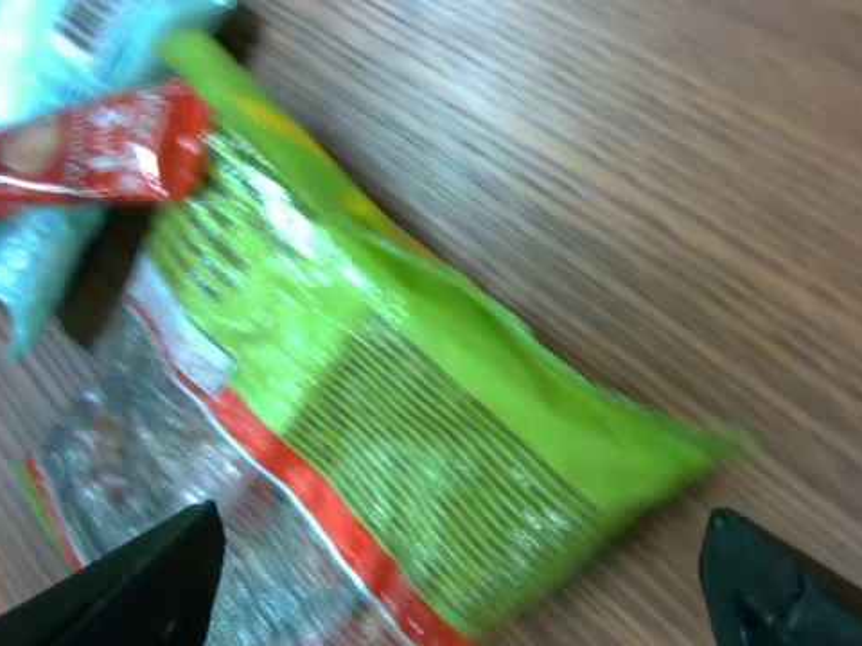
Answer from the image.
Give the along-axis distance from the fingertip plane to the teal packet at (33, 56). [centimetres] Leave out the unit. 9.9
Give the along-axis distance from the fingertip plane to the green packet at (329, 393). [centimetres] Leave out the unit. 3.1
The green packet at (329, 393) is the target. How far do I shift sideways and vertically to align in centimetres? left by 2.7, then up by 0.8
which way to nudge the arm for the teal packet at (33, 56), left or right left
